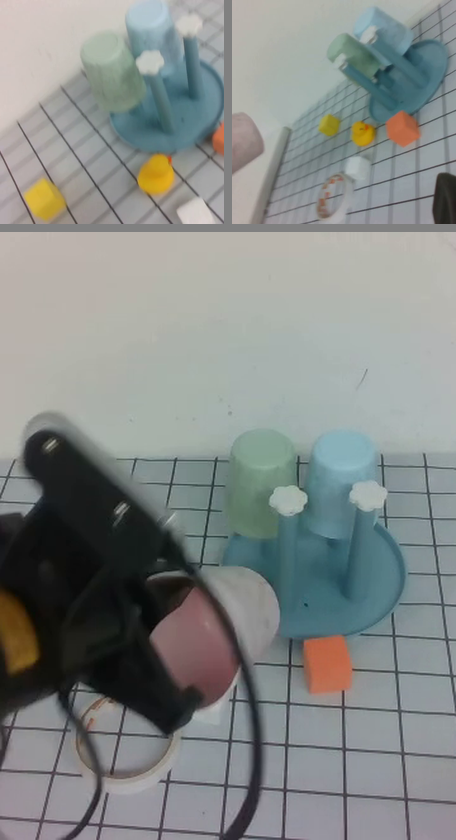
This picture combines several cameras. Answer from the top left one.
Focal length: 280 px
Guess how far the yellow duck @ 156,175 is from the lens. Give it in centimetres. ~37.6 cm.
Quick one: the yellow cube @ 44,198 or the blue cup stand @ 210,109, which is farther out from the camera? The blue cup stand.
Length of the straight line joining the blue cup stand @ 210,109 and the yellow cube @ 44,198? Give it in centimetres. ~26.9 cm.
Wider than 3 cm? I mean the yellow duck @ 156,175. (yes/no) Yes.
